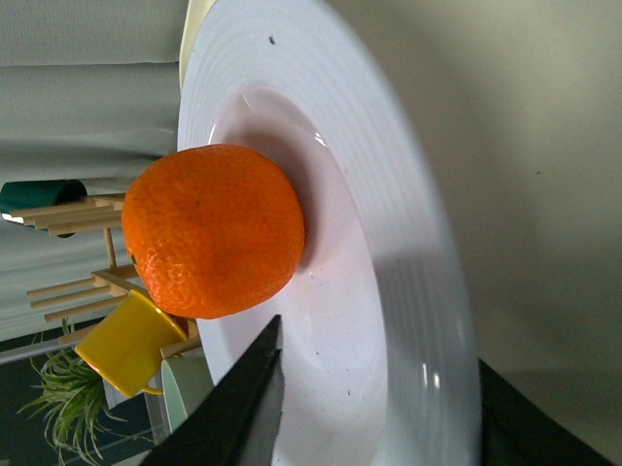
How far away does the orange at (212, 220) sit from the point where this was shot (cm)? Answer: 13.3 cm
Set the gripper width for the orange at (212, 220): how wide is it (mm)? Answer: 66 mm
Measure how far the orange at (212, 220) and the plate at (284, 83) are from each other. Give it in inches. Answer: 2.0 in
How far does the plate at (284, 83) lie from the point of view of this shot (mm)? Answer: 113 mm
